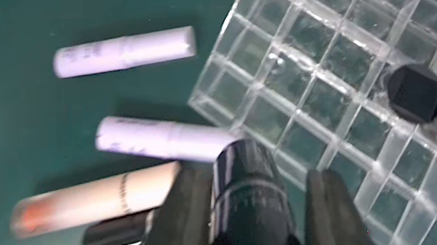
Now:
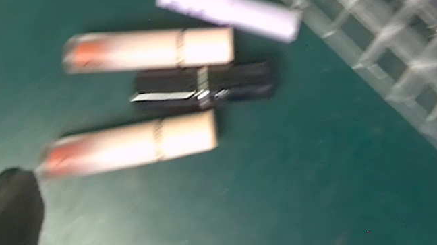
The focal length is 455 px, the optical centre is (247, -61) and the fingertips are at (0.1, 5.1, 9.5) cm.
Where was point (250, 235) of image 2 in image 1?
out of view
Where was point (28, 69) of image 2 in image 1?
out of view
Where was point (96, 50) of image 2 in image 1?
[43, 213]
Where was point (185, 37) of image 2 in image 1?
[128, 183]
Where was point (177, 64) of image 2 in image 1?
[124, 212]
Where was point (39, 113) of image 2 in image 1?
out of view
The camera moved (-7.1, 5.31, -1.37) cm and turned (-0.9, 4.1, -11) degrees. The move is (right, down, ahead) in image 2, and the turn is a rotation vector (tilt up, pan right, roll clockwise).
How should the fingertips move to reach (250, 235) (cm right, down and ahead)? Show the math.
Same point in image 1: out of view, so can't triangulate
Depth: about 24.4 cm
Right of the camera: about 0.2 cm
Down from the camera: about 14.9 cm
Offset = (right, down, depth) - fingertips = (0.2, 14.9, 24.4) - (0.1, 5.1, 9.5) = (0.1, 9.8, 14.9) cm
Would closing now pinch that exact spot? no
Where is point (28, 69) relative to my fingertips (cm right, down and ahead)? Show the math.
Same point in image 1: out of view, so can't triangulate
Depth: about 26.7 cm
Right of the camera: about -12.9 cm
Down from the camera: about 7.2 cm
Offset = (right, down, depth) - fingertips = (-12.9, 7.2, 26.7) - (0.1, 5.1, 9.5) = (-13.0, 2.1, 17.2) cm
Would closing now pinch that exact spot? no
